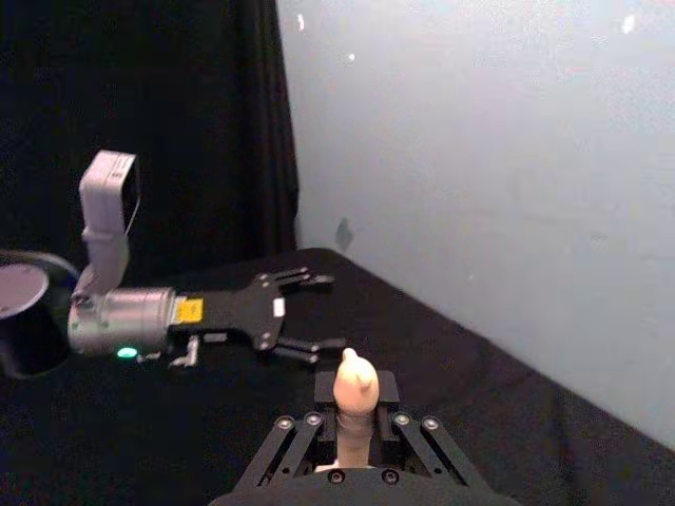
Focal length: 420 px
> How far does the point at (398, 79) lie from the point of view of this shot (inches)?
23.5 in
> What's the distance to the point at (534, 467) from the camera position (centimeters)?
36.0 cm
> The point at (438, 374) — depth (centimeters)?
48.4 cm
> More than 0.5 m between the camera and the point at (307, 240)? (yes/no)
Yes
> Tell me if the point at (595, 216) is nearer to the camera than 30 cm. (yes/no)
No
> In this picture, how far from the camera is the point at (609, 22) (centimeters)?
35.1 cm
